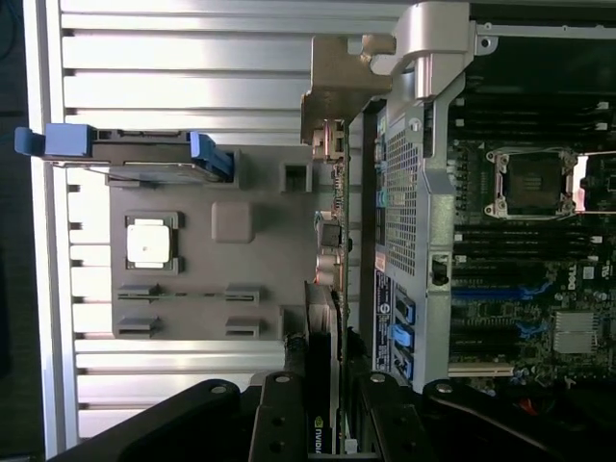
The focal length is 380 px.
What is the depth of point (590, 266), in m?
0.404
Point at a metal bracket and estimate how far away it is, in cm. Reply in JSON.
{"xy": [345, 82], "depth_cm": 11.6}
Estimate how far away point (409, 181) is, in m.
0.285
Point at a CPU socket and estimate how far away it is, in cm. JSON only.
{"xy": [533, 178], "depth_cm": 39.2}
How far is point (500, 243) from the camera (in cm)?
39.7
